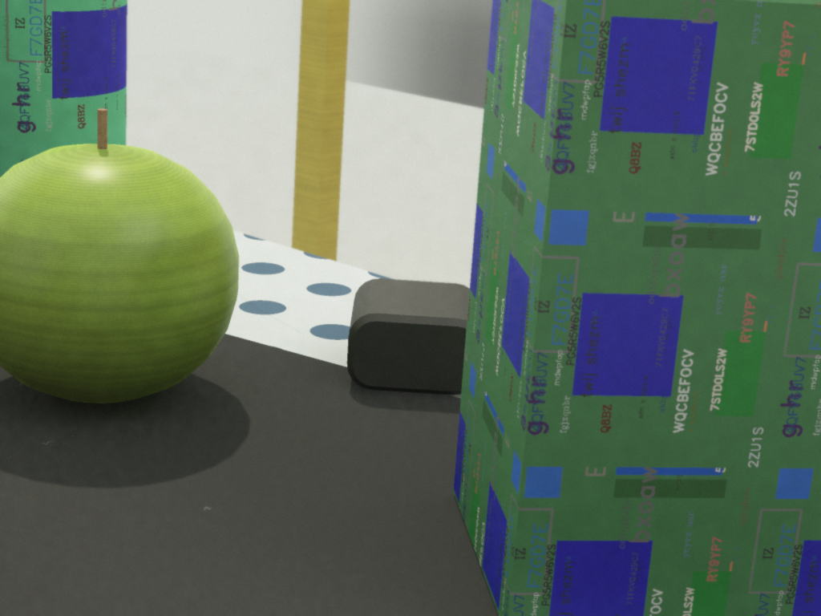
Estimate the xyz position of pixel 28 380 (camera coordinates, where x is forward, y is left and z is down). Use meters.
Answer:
(0.385, 0.098, 0.019)

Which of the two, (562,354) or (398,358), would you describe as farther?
(398,358)

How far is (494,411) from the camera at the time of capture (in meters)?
0.314

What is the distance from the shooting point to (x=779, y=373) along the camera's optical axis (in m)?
0.287

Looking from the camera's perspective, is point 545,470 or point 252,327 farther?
point 252,327

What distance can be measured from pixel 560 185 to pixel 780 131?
4.1 cm

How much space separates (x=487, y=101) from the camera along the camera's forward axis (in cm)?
32.9

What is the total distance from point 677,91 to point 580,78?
18 millimetres

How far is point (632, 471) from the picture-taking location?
290 mm

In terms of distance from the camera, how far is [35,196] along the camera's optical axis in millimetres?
372

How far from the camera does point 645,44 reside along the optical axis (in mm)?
264

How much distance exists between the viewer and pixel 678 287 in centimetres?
27.9

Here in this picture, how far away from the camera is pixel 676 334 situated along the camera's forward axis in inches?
11.10

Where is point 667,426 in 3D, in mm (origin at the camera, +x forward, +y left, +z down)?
(288, -49, 23)

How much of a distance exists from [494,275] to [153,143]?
179.24 inches

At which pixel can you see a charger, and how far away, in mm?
(408, 336), 418 mm

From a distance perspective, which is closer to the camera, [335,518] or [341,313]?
[335,518]

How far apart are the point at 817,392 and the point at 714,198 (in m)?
0.045
